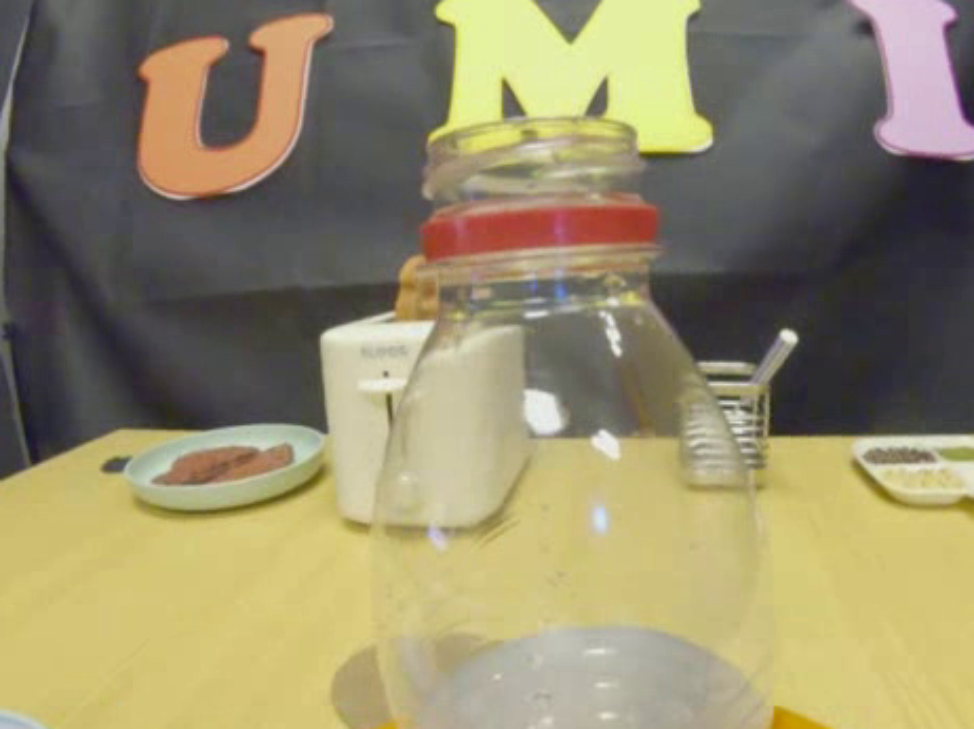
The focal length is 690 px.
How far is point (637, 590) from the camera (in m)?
0.087
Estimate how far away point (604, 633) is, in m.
0.086
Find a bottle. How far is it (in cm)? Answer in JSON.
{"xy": [576, 633], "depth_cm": 8.6}
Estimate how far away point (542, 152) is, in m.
0.084
